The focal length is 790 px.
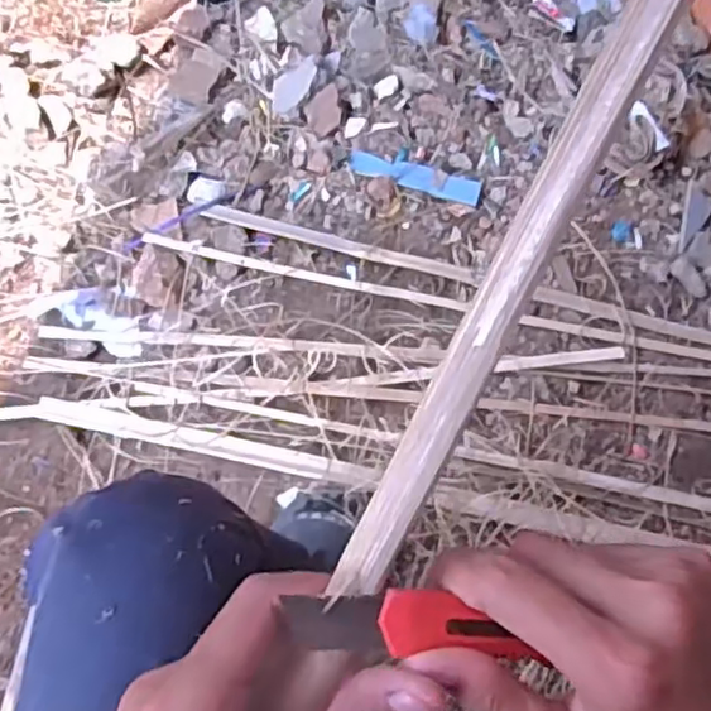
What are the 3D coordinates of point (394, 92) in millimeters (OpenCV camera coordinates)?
(58, -392, 1145)

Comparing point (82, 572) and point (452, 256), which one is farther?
point (452, 256)

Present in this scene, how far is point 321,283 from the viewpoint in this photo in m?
1.065

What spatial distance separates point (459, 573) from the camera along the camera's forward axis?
29.2cm

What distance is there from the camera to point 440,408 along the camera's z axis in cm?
26.4

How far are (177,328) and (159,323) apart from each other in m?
0.026

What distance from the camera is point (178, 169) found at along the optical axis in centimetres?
109.4

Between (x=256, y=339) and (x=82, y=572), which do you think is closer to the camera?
(x=82, y=572)

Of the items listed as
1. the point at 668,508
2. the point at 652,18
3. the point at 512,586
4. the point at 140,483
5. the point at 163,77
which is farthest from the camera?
the point at 163,77

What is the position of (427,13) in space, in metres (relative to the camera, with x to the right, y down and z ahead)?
(0.106, -0.506, 1.123)

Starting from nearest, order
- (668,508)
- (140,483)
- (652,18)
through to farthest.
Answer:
(652,18)
(140,483)
(668,508)

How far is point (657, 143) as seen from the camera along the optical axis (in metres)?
1.055

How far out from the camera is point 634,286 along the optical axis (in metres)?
1.051

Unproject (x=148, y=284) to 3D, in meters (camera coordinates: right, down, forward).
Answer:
(-0.263, -0.092, 1.023)

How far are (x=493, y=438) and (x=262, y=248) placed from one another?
0.397 meters

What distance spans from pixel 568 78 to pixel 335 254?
0.426m

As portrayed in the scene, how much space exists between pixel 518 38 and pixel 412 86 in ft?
0.585

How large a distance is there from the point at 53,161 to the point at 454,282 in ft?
1.943

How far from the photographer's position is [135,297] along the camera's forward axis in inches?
40.84

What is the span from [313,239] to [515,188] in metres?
0.295

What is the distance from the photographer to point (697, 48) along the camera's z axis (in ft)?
3.695

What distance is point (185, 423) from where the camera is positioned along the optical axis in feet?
3.152

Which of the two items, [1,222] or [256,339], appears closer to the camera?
[256,339]
